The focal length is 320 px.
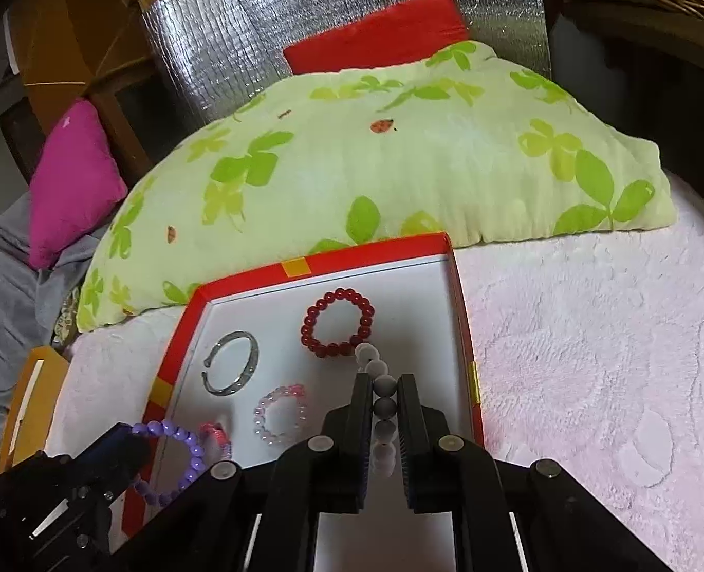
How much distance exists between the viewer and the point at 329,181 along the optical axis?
258 mm

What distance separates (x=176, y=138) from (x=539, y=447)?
1.083 metres

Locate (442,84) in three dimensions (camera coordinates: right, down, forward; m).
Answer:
(0.088, -0.210, 0.269)

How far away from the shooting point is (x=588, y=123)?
0.711 feet

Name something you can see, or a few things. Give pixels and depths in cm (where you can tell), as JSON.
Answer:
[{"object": "translucent pink-and-clear bead bracelet", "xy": [280, 416]}, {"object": "fluffy pale pink blanket", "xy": [607, 349], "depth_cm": 16.4}, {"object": "red cardboard tray", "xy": [426, 314], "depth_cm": 22.8}, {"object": "clover-print pillow", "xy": [375, 159], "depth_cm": 24.2}, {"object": "open silver metal bangle", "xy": [232, 363]}, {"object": "white bead bracelet", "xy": [383, 403]}]

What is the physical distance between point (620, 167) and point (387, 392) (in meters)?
0.271

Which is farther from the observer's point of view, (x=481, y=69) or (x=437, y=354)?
(x=481, y=69)

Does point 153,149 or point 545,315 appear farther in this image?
point 153,149

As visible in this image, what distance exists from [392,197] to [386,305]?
0.087 meters

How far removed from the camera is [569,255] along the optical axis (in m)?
0.226

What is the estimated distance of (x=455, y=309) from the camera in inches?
8.76

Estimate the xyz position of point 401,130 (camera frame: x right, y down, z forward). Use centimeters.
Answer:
(3.8, -12.7, 23.4)

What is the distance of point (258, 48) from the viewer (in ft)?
2.045

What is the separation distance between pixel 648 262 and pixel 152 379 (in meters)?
0.522

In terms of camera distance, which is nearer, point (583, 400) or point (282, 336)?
point (583, 400)

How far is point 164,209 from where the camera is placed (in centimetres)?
32.9

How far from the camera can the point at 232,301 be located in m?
0.319

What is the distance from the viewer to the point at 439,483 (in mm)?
68
